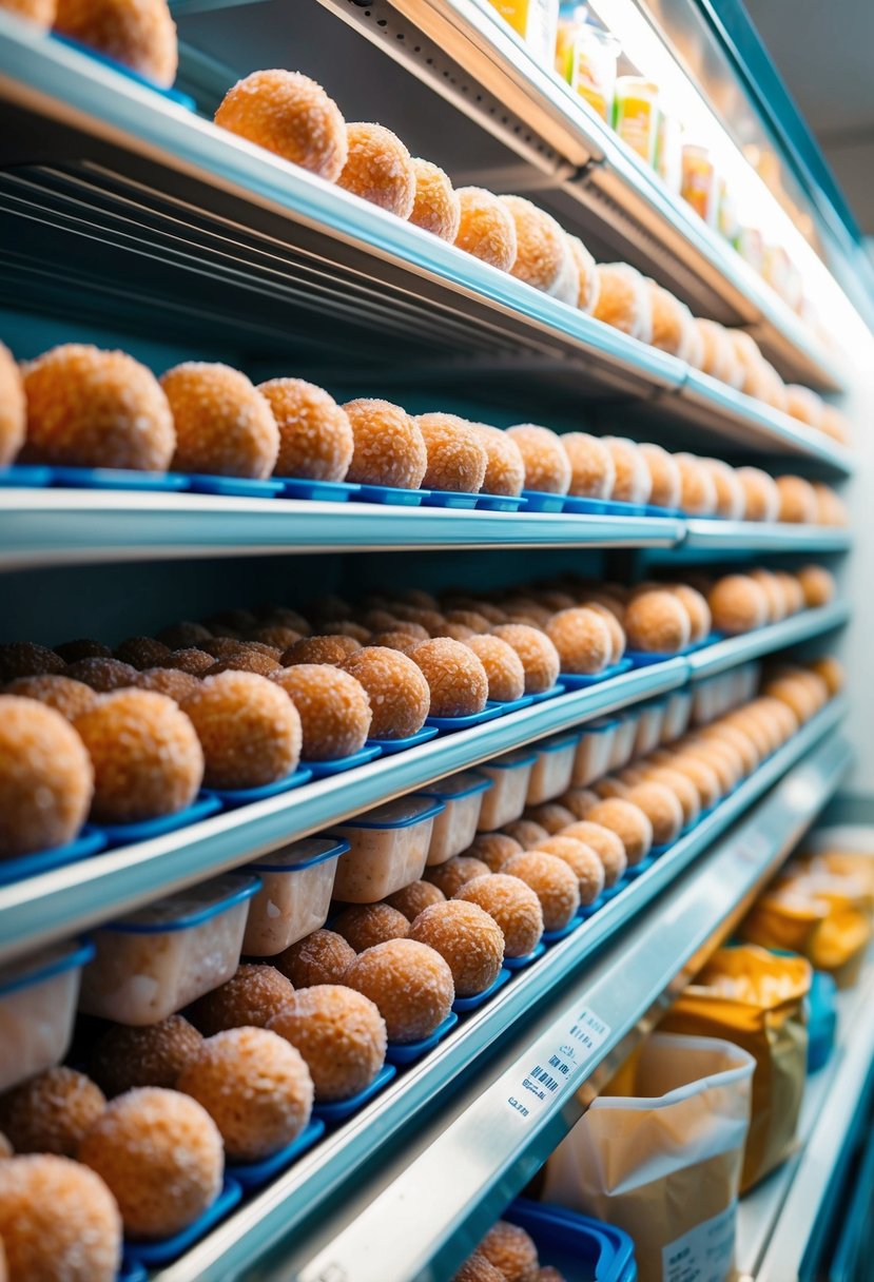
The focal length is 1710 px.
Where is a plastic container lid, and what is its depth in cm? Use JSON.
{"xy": [189, 906], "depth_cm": 101.4}
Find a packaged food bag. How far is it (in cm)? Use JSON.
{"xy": [761, 1031], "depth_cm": 169.0}
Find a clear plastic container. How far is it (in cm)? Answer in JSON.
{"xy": [168, 951], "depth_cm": 99.7}
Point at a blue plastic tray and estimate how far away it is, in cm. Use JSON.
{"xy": [118, 480], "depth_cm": 88.1}
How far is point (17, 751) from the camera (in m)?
0.847
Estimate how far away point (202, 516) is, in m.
0.915
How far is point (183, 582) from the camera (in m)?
1.455
